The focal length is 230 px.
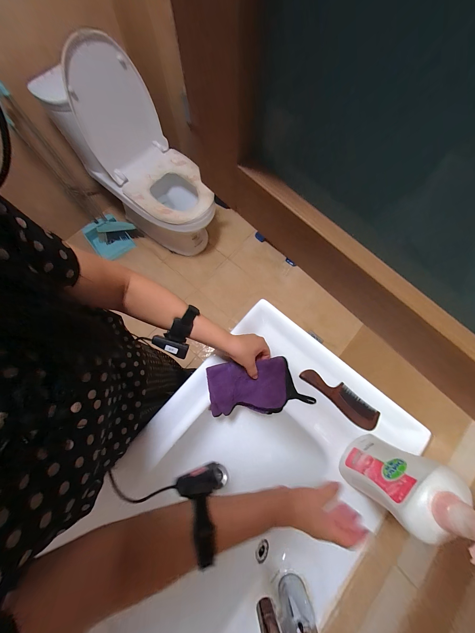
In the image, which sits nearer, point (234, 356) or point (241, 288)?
point (234, 356)

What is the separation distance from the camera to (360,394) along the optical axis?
51.3 centimetres

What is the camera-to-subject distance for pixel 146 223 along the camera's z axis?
1457 millimetres

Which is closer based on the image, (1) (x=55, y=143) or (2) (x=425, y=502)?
(2) (x=425, y=502)

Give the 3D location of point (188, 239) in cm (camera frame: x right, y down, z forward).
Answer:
(-31.9, -49.6, 146.0)

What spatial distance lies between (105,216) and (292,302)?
4.258 feet

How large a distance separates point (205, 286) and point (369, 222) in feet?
3.896

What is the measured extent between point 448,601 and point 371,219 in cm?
58.8

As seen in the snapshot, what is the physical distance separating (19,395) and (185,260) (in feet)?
4.655

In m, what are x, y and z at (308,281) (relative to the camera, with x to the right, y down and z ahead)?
(0.447, -0.223, 1.429)

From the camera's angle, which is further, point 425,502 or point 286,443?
point 286,443

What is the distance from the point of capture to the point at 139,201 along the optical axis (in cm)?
111.7

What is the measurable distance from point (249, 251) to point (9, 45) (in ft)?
4.048

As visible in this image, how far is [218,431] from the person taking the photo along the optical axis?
0.618 meters

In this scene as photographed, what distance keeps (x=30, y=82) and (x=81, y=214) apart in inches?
24.27

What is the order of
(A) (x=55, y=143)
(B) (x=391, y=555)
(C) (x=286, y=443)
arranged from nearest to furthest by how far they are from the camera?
(B) (x=391, y=555) < (C) (x=286, y=443) < (A) (x=55, y=143)

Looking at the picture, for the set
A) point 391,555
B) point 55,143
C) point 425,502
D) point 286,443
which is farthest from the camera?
point 55,143

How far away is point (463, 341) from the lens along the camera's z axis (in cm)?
15.9

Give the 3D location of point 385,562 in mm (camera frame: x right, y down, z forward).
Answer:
(253, 420, 386)

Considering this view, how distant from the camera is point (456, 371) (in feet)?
0.572

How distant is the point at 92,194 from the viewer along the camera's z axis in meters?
1.305

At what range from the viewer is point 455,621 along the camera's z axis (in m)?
0.277

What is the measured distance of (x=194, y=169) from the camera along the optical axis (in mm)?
1162
